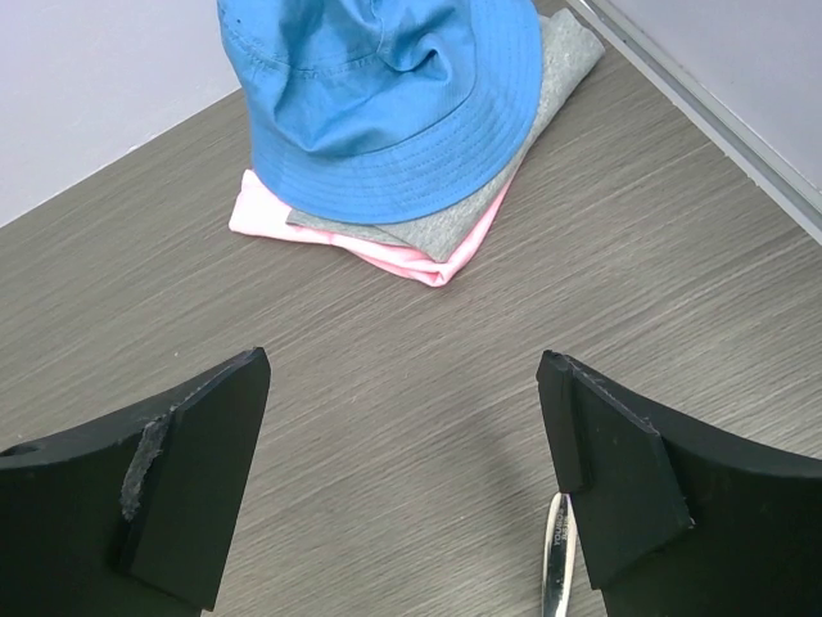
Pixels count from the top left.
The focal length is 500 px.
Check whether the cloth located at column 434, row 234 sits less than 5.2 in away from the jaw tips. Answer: No
